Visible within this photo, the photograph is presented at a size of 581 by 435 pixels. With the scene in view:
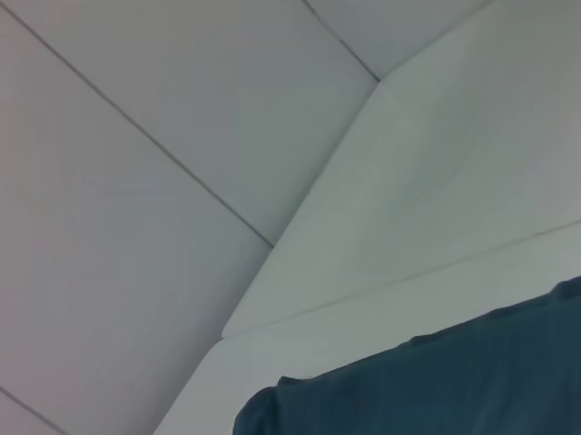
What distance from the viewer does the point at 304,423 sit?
620 millimetres

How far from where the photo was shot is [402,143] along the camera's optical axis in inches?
37.65

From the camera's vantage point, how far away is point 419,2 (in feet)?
3.769

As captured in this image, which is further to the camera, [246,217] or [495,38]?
[246,217]

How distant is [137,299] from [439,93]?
50.7cm

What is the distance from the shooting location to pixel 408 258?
2.287ft

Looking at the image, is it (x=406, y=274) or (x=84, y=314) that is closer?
(x=406, y=274)

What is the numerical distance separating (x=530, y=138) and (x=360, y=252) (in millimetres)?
227

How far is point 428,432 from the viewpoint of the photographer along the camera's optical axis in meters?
0.465

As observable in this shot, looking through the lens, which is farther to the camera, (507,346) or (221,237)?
(221,237)

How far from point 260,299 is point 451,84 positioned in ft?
1.272

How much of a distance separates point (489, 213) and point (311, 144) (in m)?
0.608

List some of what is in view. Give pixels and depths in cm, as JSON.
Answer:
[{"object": "shirt", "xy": [489, 412], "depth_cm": 42.9}]

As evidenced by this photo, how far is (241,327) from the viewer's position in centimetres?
94.9

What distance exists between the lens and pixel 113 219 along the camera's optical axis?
3.379 ft

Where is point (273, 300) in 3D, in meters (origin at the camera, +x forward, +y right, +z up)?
(0.923, -0.021, -0.107)

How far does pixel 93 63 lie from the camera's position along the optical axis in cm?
106.4

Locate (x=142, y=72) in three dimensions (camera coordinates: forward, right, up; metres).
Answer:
(1.096, -0.219, 0.216)
